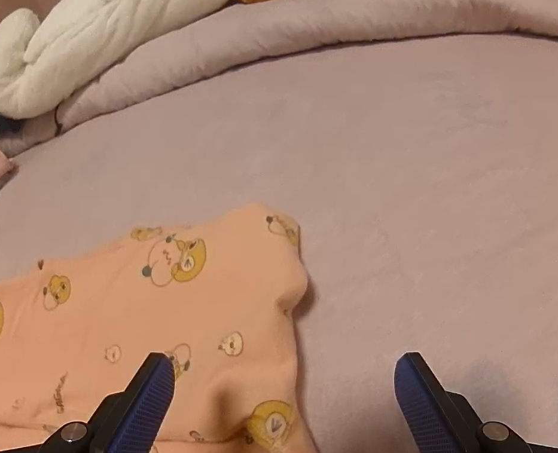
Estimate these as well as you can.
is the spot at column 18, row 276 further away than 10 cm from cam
Yes

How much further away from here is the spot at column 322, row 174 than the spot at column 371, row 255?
It's 6.4 cm deeper.

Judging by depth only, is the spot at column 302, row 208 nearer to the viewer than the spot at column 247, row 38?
Yes

